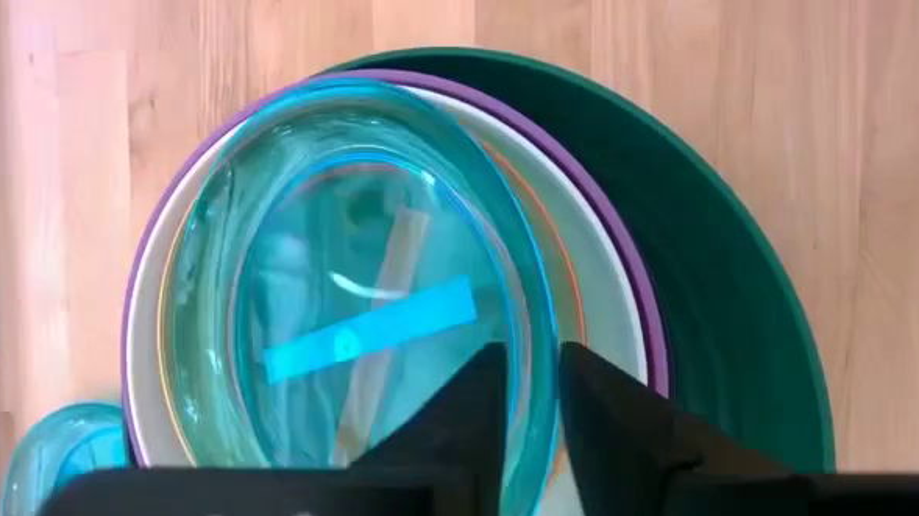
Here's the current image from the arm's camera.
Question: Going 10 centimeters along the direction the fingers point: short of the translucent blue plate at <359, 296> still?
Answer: nope

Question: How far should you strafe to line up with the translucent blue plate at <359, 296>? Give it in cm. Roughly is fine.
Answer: left by 6 centimeters

